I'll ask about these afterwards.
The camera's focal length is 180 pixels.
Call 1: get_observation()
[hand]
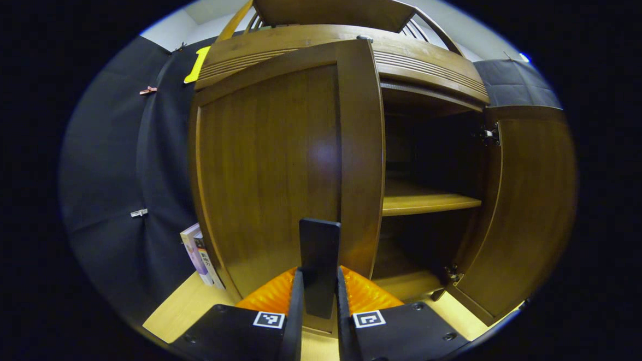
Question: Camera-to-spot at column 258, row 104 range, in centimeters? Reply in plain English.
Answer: Maybe 17.3 centimetres.

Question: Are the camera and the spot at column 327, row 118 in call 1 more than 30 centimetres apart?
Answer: no

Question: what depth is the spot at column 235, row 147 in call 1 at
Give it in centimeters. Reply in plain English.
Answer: Around 19.5 centimetres.

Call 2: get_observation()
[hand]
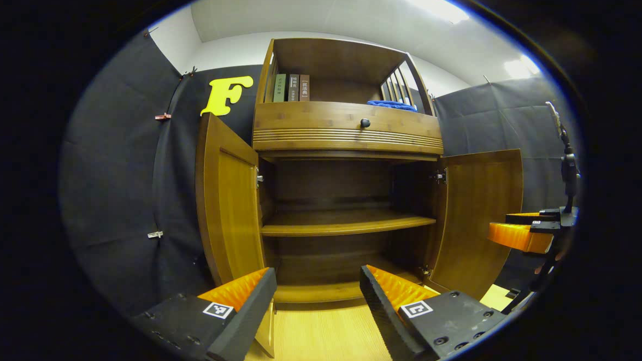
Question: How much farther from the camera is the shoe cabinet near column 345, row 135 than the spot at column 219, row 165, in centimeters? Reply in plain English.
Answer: About 26.1 centimetres further away.

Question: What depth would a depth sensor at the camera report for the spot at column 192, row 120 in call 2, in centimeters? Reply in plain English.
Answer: Around 74.3 centimetres.

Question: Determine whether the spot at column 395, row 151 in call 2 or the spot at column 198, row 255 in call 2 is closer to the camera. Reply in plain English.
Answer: It looks like the spot at column 395, row 151 in call 2 is nearer.

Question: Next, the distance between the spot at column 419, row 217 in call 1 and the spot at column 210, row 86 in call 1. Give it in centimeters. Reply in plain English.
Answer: I'd say 67.6 centimetres.

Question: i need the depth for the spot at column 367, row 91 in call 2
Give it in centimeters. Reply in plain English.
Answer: It's roughly 87.7 centimetres from the lens.

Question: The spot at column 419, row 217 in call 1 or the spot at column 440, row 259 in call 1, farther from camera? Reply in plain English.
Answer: It's the spot at column 419, row 217 in call 1.

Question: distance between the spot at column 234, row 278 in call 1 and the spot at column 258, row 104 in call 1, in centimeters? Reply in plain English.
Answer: Roughly 35.2 centimetres in a straight line.

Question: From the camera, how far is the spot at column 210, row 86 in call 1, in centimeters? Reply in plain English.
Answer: That's 19.4 centimetres.

